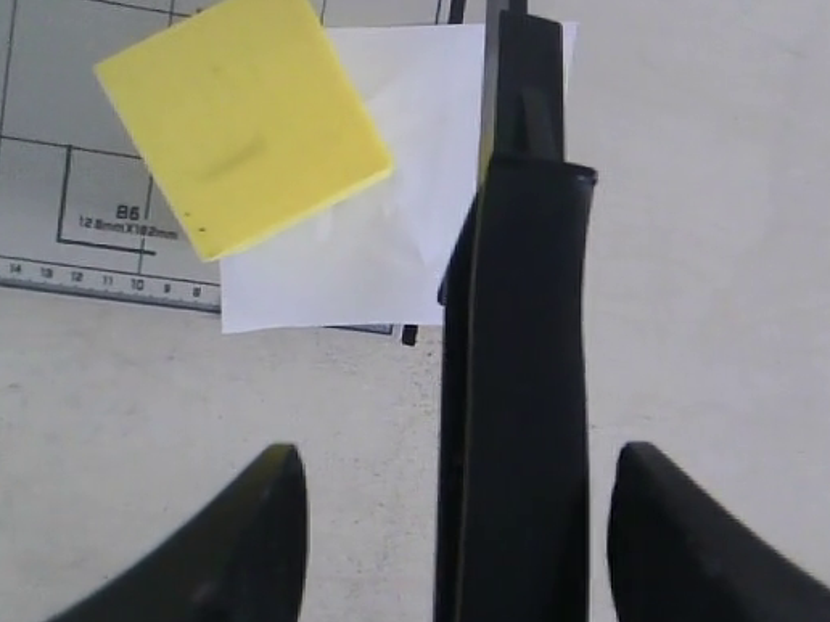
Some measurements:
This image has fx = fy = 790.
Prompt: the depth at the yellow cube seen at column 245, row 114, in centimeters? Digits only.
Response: 22.1

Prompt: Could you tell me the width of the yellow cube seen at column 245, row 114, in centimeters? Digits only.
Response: 6.0

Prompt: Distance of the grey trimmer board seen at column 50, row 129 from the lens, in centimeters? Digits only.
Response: 27.3

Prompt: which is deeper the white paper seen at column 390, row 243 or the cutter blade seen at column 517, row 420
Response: white paper

